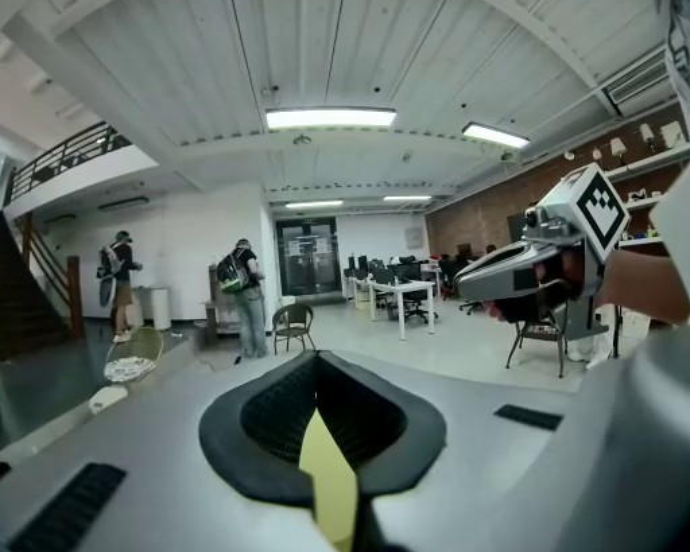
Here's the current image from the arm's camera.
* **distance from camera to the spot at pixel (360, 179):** 4.02 m
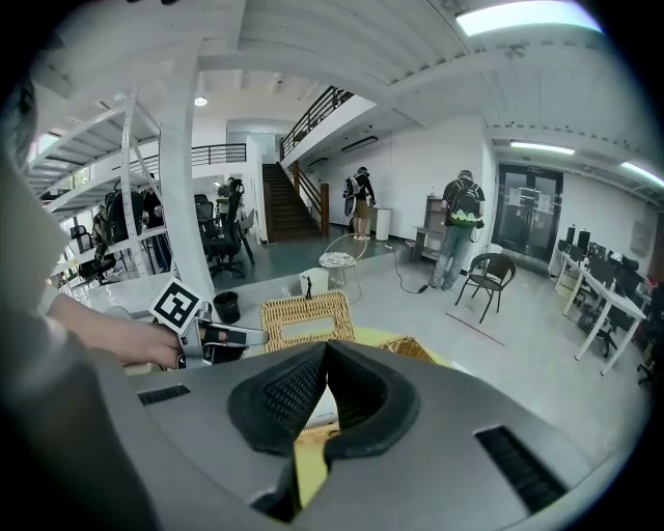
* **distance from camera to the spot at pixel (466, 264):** 2.32 m
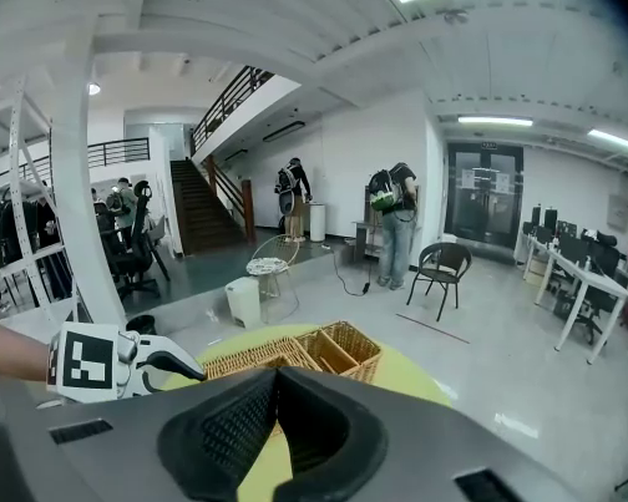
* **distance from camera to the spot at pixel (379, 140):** 2.89 m
